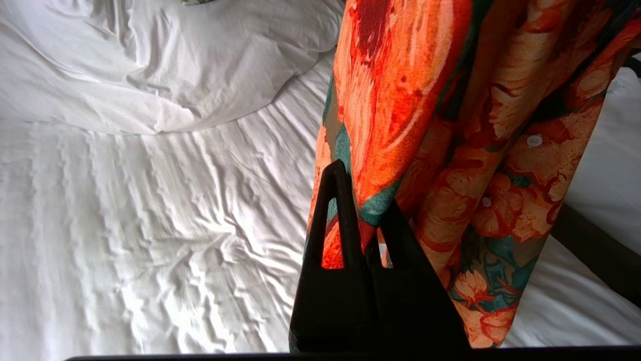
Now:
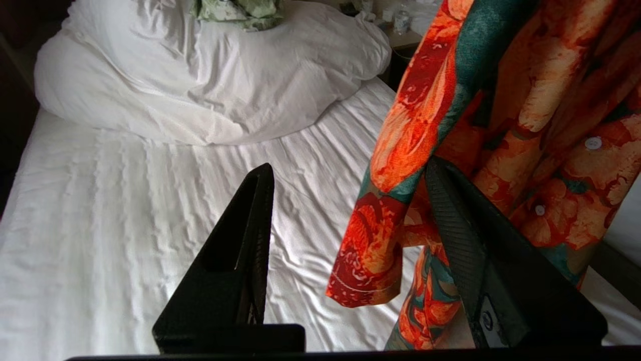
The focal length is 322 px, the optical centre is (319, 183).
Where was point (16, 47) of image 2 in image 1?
out of view
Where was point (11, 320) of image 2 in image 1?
out of view
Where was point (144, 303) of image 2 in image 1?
[99, 311]
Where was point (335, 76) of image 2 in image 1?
[290, 50]
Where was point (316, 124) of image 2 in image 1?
[274, 103]
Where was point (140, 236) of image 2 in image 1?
[90, 240]
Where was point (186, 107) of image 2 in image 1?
[127, 94]
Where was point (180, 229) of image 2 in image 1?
[133, 227]
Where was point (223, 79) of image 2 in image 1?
[165, 61]
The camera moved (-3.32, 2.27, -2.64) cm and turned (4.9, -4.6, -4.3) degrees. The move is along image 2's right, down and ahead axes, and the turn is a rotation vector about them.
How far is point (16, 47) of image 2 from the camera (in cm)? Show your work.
Match in image 1: out of view, so can't triangulate
Estimated depth ≈ 108.9 cm
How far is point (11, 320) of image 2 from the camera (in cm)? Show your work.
Match in image 1: out of view, so can't triangulate
Estimated depth ≈ 57.9 cm
